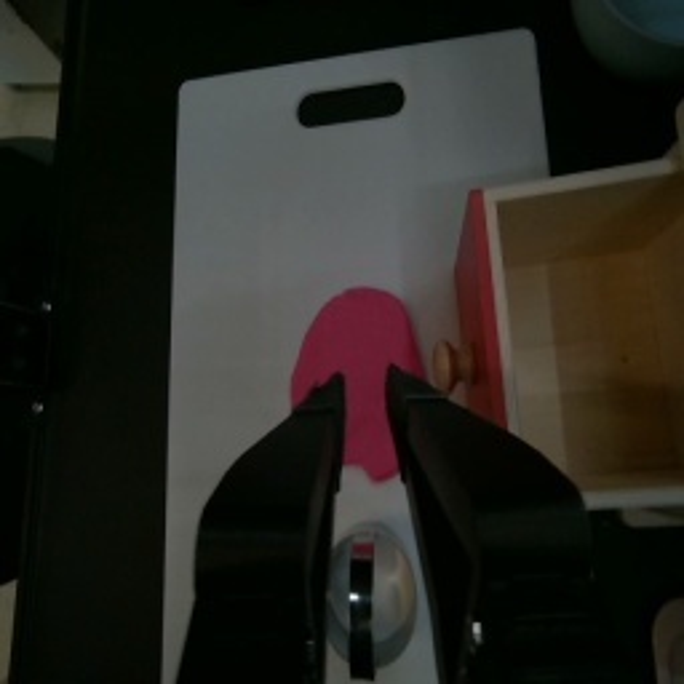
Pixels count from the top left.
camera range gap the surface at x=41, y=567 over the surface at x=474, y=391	0.059 m.
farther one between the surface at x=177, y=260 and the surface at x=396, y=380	The surface at x=177, y=260.
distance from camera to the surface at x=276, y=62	0.333 m.
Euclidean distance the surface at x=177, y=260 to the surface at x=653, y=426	0.331 m.
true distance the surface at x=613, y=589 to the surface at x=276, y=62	0.362 m.
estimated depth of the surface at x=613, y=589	0.248 m.
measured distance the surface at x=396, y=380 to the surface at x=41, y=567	0.309 m.
